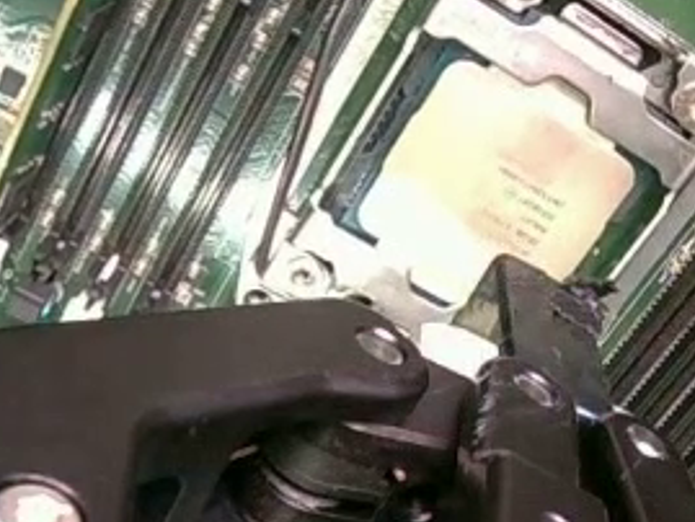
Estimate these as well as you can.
[INFO] closest to lens, the point at (365, 510) or the point at (109, 200): The point at (365, 510).
[INFO] closest to lens, the point at (512, 332) or the point at (1, 244): The point at (512, 332).
[INFO] sensor-to-point at (207, 125) distance: 0.20 metres.
